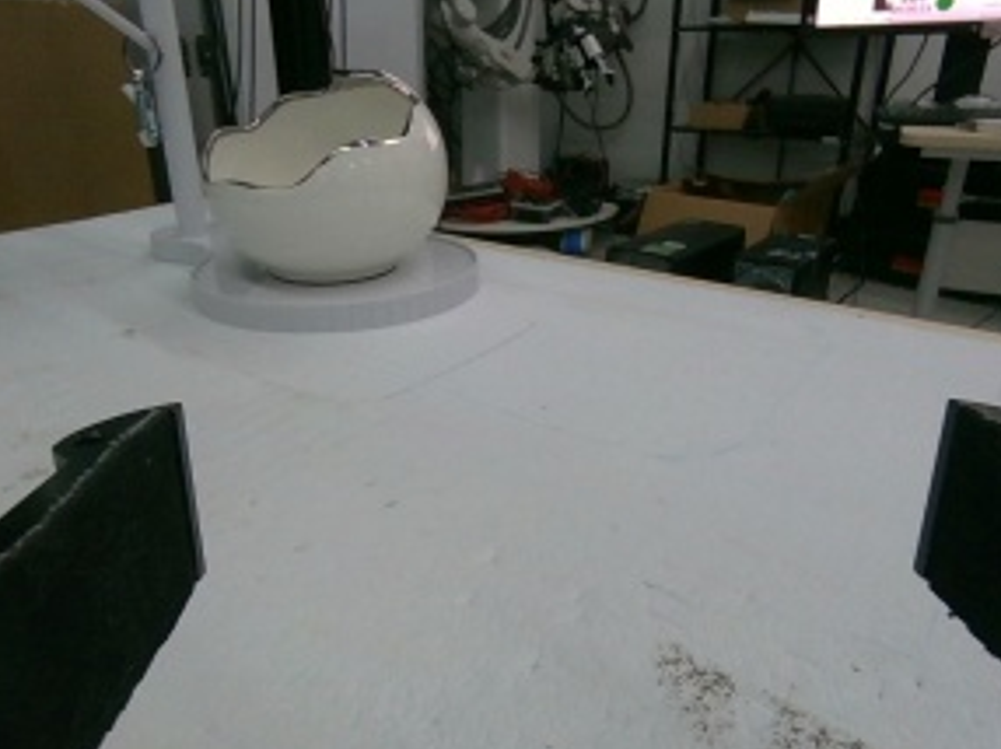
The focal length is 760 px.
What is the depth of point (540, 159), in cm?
321.9
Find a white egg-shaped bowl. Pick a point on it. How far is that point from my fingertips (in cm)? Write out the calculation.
Where the fingertips would meet: at (535, 446), depth ≈ 11.2 cm
White egg-shaped bowl: at (323, 176), depth ≈ 36.7 cm
Ahead = object depth - fingertip depth = 36.7 - 11.2 = 25.5 cm
Right of the fingertips ≈ -8.2 cm
Down from the fingertips ≈ -11.5 cm
Total distance = sqrt(ahead^2 + right^2 + down^2) = sqrt(25.5^2 + (-8.2)^2 + (-11.5)^2) = 29.2 cm
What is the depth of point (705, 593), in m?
0.20
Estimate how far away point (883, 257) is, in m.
2.33
